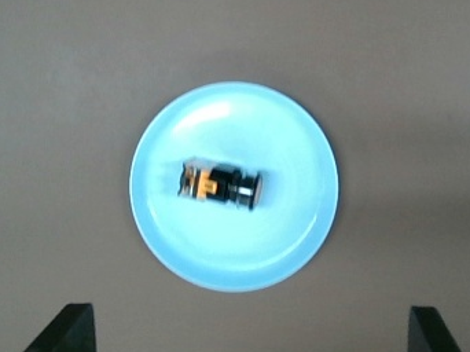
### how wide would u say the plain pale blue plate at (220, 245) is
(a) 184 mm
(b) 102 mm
(a)

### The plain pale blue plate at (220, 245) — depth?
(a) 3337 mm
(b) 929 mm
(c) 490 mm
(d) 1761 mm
(c)

